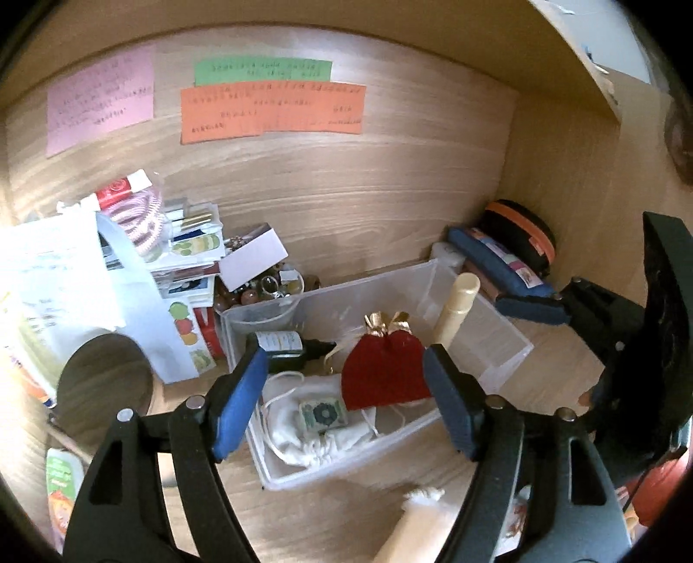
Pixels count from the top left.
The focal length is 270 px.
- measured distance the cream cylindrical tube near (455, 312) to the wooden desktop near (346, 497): 19cm
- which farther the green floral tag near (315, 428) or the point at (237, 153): the point at (237, 153)
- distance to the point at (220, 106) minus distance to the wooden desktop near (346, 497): 4cm
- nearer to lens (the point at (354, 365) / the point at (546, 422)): the point at (546, 422)
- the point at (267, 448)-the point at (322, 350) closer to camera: the point at (267, 448)
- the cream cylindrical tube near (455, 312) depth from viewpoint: 24cm
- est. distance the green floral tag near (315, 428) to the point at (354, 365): 6cm
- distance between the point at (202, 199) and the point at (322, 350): 21cm
